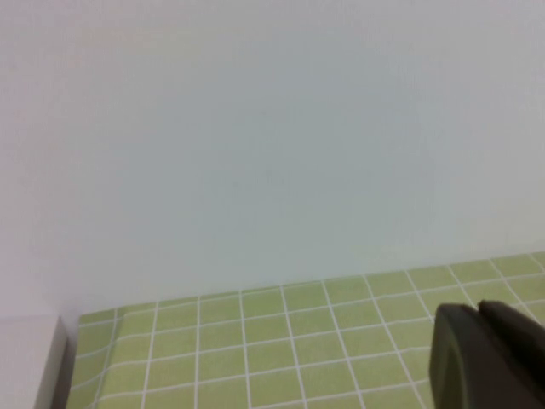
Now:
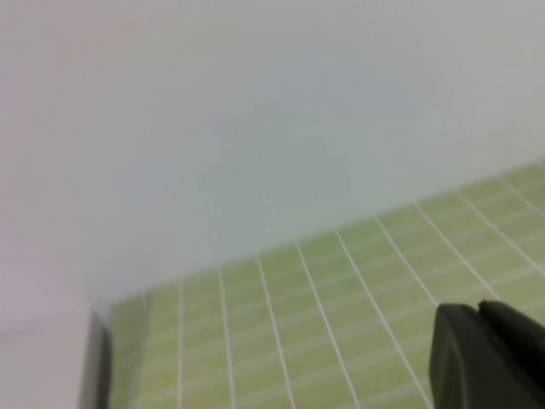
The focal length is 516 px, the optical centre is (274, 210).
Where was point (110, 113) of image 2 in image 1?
[128, 124]
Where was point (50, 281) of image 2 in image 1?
[25, 275]
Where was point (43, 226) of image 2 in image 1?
[32, 219]
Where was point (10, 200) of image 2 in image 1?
[5, 187]
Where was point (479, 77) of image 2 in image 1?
[492, 165]
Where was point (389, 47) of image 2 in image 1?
[414, 119]
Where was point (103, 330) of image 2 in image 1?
[67, 334]
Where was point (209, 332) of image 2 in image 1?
[177, 361]
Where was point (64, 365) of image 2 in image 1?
[21, 364]
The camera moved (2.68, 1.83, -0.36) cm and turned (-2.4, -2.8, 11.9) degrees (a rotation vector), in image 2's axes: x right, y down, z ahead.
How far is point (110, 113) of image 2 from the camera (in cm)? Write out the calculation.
In image 1: (128, 124)
Lens distortion: small
With the camera's turn undone = (128, 124) rotated by (2.4, 2.8, -11.9) degrees = (137, 132)
Shift in x = 137 - 110 = 27 px
Pixels from centre = 137 - 274 = -137 px
Depth = (focal length · move right - pixels from centre · move ahead) / shift = (516 · 2.68 - (-137) · (-0.36)) / 27 = (1382.88 - 49.32) / 27 = 1333.56 / 27 = 49.4 cm
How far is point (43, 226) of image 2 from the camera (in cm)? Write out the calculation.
In image 1: (32, 219)
Lens distortion: small
With the camera's turn undone = (32, 219) rotated by (2.4, 2.8, -11.9) degrees = (67, 244)
Shift in x = 67 - 43 = 24 px
Pixels from centre = 67 - 274 = -207 px
Depth = (focal length · move right - pixels from centre · move ahead) / shift = (516 · 2.68 - (-207) · (-0.36)) / 24 = (1382.88 - 74.52) / 24 = 1308.36 / 24 = 54.5 cm
